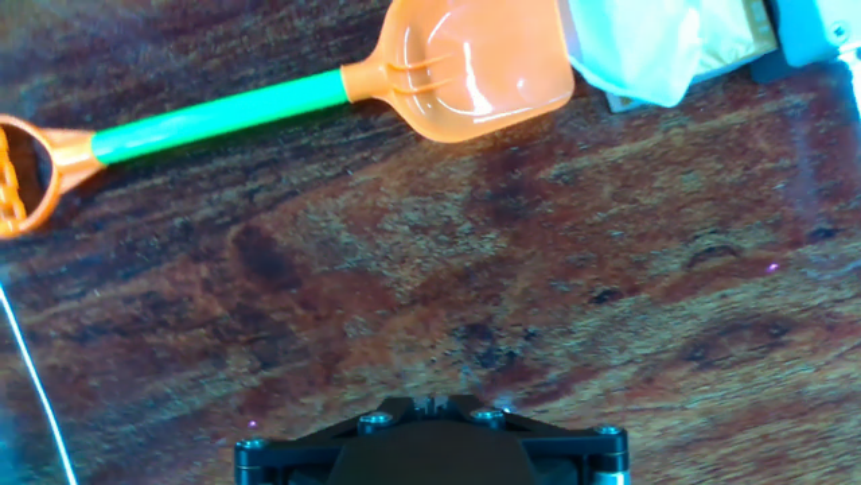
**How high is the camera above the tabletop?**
It's 412 millimeters up.

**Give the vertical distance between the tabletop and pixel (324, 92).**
Its height is 30 millimeters.

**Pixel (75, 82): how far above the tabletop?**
Its height is 0 millimeters.

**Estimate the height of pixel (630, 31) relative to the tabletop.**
It's 54 millimeters up.

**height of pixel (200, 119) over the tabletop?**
It's 24 millimeters up.

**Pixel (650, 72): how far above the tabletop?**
Its height is 59 millimeters.

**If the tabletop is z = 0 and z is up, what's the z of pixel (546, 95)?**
It's 39 millimeters up.

